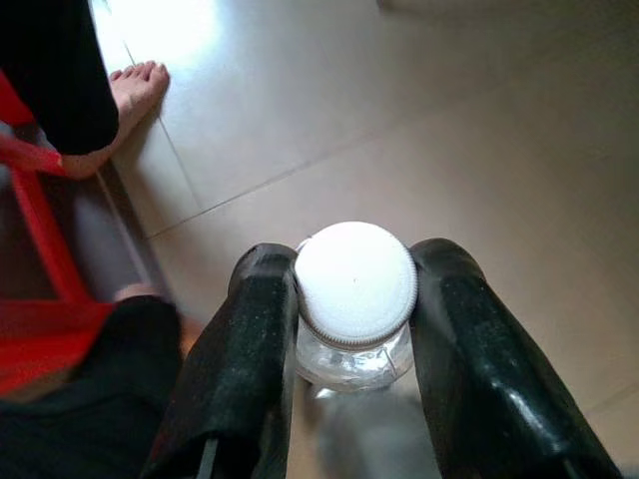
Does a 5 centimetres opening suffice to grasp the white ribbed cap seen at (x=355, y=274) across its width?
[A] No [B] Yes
B

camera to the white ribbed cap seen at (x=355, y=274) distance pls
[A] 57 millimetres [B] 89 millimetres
B

